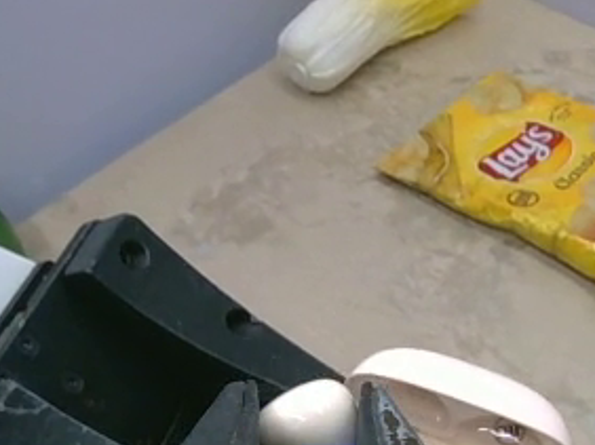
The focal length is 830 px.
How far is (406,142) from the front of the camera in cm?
75.5

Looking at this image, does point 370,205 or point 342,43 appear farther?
point 342,43

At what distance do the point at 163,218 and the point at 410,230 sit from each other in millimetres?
218

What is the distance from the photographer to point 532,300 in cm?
61.8

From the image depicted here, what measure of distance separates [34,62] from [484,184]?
0.399 metres

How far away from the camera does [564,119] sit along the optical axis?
28.31 inches

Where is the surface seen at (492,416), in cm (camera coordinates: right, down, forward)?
(4.3, 4.2, 17.7)

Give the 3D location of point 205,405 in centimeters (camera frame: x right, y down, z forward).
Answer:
(-2.5, 4.9, 22.0)

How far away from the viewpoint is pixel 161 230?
0.729 meters

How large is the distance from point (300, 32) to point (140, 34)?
0.492ft

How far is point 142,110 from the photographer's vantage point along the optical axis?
83.8cm

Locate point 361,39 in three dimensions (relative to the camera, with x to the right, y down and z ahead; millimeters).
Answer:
(61, -170, 796)

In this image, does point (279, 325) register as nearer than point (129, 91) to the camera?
Yes

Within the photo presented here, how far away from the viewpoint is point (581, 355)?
57.9 centimetres

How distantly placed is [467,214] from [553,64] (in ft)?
0.715

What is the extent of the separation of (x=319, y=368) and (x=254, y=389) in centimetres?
7.3

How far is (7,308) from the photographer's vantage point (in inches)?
8.00

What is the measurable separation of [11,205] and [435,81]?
1.374ft

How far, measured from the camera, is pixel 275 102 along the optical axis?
82.4 cm

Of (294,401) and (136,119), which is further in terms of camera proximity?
(136,119)

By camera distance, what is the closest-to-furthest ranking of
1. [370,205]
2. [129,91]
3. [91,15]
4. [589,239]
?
[589,239] → [370,205] → [91,15] → [129,91]

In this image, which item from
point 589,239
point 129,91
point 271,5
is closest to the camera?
point 589,239

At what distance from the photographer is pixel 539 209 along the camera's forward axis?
63.6cm
